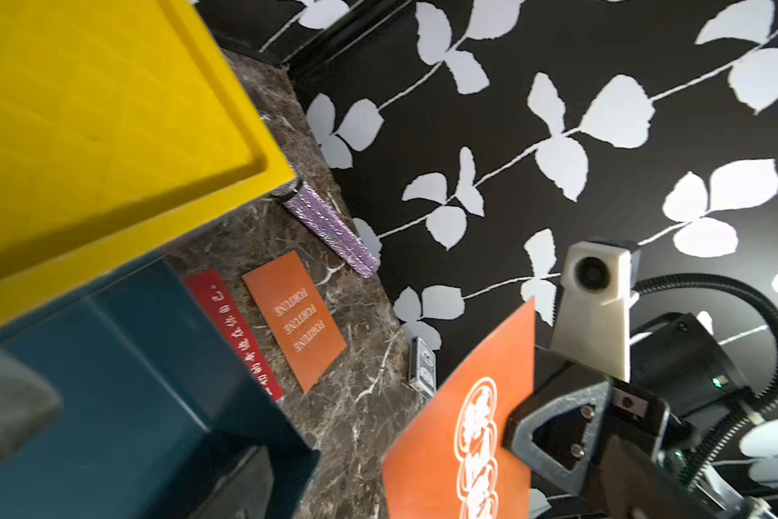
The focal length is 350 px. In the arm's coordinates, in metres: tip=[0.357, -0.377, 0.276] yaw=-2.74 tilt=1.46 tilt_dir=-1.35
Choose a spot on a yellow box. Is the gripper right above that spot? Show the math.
Yellow box: at (110, 140)
Spot straight below the gripper: (398, 467)
Offset right in the image ~ -0.099 m
Offset up in the image ~ 0.041 m
Image right, in the arm's axes = (cos(yaw), sin(yaw)) = (cos(-2.74), sin(-2.74)) = (-0.920, -0.391)
Image up, in the arm's axes = (-sin(yaw), cos(yaw)) = (0.391, -0.920)
Move = offset right * image right + offset up * image up = -0.099 * (-0.920, -0.391) + 0.041 * (0.391, -0.920) = (0.107, 0.001) m
Target = tip + move = (0.357, -0.377) + (0.107, 0.001) = (0.464, -0.376) m
Length of the move = sqrt(0.107**2 + 0.001**2) = 0.107 m
Lined up (within 0.02 m)? 0.107 >= 0.02, so no
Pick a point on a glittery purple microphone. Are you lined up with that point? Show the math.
Glittery purple microphone: at (298, 198)
Spot straight below the gripper: (398, 467)
Offset right in the image ~ 0.016 m, after correcting for the viewing angle (in raw pixels, the point is left of the landing spot)
Offset up in the image ~ 0.359 m
Image right, in the arm's axes = (cos(yaw), sin(yaw)) = (cos(-2.74), sin(-2.74)) = (-0.920, -0.391)
Image up, in the arm's axes = (-sin(yaw), cos(yaw)) = (0.391, -0.920)
Move = offset right * image right + offset up * image up = 0.016 * (-0.920, -0.391) + 0.359 * (0.391, -0.920) = (0.126, -0.337) m
Target = tip + move = (0.357, -0.377) + (0.126, -0.337) = (0.483, -0.714) m
Length of the move = sqrt(0.126**2 + (-0.337)**2) = 0.360 m
Lined up (within 0.02 m)? 0.360 >= 0.02, so no
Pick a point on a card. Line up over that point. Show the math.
Card: at (281, 285)
Spot straight below the gripper: (398, 467)
Offset right in the image ~ 0.063 m, after correcting for the viewing angle (in raw pixels, the point is left of the landing spot)
Offset up in the image ~ 0.264 m
Image right, in the arm's axes = (cos(yaw), sin(yaw)) = (cos(-2.74), sin(-2.74)) = (-0.920, -0.391)
Image up, in the arm's axes = (-sin(yaw), cos(yaw)) = (0.391, -0.920)
Move = offset right * image right + offset up * image up = 0.063 * (-0.920, -0.391) + 0.264 * (0.391, -0.920) = (0.045, -0.268) m
Target = tip + move = (0.357, -0.377) + (0.045, -0.268) = (0.402, -0.645) m
Length of the move = sqrt(0.045**2 + (-0.268)**2) = 0.272 m
Lined up before the move (within 0.02 m)? 0.272 >= 0.02, so no
